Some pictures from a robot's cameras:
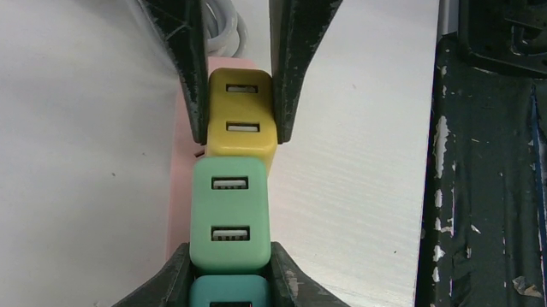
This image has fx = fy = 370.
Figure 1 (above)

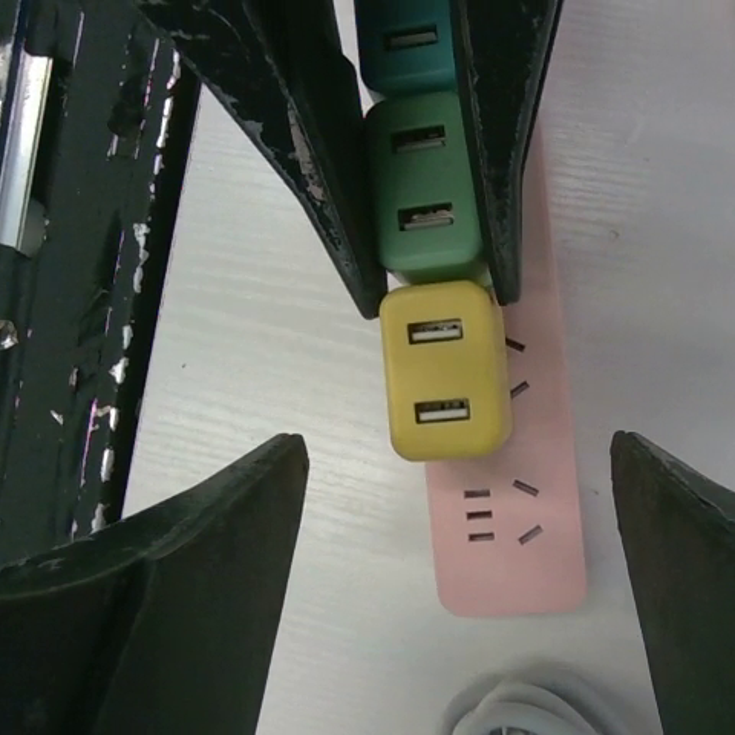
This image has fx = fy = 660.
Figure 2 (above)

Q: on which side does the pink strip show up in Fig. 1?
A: Left
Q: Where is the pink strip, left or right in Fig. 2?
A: Right
